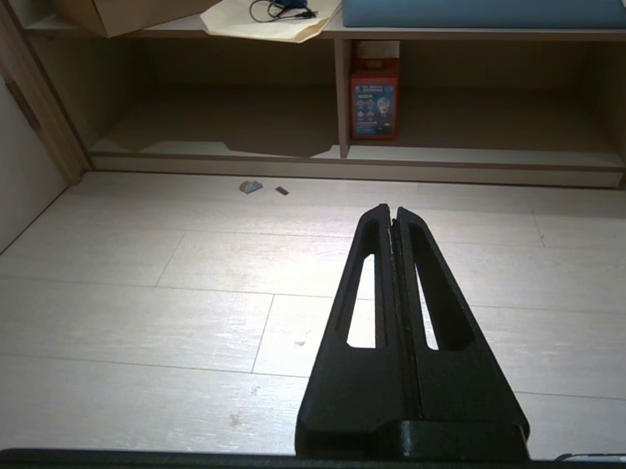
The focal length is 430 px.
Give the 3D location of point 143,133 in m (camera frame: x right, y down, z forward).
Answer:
(-0.543, -0.329, 1.430)

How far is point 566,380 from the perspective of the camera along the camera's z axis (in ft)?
2.485

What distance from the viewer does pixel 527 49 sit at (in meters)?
1.376

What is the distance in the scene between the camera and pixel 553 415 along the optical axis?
714 millimetres

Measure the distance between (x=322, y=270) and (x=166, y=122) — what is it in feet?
2.675

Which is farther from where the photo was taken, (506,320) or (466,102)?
(466,102)

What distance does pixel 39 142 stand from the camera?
127.2cm

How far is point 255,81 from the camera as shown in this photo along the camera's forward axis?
162.9 centimetres

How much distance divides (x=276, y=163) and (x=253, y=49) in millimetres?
530

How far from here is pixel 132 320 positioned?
3.195 ft

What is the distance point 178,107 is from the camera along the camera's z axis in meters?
1.533

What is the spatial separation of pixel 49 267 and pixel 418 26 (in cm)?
108.1

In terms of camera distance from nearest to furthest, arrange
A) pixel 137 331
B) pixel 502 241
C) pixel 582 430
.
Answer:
1. pixel 582 430
2. pixel 137 331
3. pixel 502 241

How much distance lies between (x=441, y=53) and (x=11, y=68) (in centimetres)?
126.0

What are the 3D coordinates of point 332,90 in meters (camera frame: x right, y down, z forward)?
(0.076, -0.515, 1.521)

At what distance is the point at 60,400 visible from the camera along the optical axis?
33.70 inches

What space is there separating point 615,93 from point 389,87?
26.44 inches

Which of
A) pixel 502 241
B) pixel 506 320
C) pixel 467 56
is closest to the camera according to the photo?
pixel 506 320

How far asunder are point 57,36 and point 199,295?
2.515 feet

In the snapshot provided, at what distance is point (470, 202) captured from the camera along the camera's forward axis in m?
1.154

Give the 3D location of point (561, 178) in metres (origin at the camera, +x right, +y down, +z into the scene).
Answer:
(0.711, -0.161, 1.150)

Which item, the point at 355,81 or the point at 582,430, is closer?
the point at 582,430

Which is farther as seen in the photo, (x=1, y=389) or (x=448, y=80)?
(x=448, y=80)
